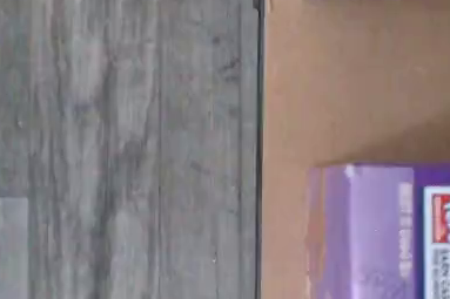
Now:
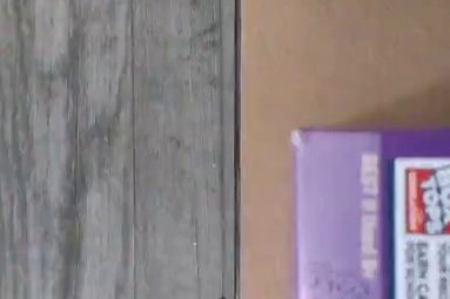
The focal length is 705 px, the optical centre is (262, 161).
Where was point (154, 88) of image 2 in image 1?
[179, 118]
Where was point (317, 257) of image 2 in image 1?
[366, 260]
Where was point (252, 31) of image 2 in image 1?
[273, 70]
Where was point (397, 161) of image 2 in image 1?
[426, 188]
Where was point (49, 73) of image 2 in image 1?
[84, 104]
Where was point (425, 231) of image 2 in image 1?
[447, 241]
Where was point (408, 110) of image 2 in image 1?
[412, 141]
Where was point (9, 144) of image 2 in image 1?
[46, 169]
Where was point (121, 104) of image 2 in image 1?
[148, 133]
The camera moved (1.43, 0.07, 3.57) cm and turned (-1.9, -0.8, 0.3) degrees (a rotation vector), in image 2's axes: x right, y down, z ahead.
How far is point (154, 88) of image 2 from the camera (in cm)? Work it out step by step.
Match in image 1: (179, 118)
Lens distortion: small
Without the rotation = (179, 118) rotated by (1.9, 0.8, -0.3) degrees = (188, 95)
Shift in x = 188 − 154 = 34 px
Pixels from centre = 188 − 262 = -74 px
Depth = (focal length × move right − pixels from centre × move ahead) ÷ shift = (705 × 1.43 − (-74) × 3.57) ÷ 34 = (1008.15 − (-264.18)) ÷ 34 = 1272.33 ÷ 34 = 37.4 cm
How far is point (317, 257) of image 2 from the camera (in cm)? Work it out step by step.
Match in image 1: (366, 260)
Lens distortion: small
Without the rotation = (366, 260) rotated by (1.9, 0.8, -0.3) degrees = (376, 236)
Shift in x = 376 − 317 = 59 px
Pixels from centre = 376 − 262 = 114 px
Depth = (focal length × move right − pixels from centre × move ahead) ÷ shift = (705 × 1.43 − 114 × 3.57) ÷ 59 = (1008.15 − 406.98) ÷ 59 = 601.17 ÷ 59 = 10.2 cm
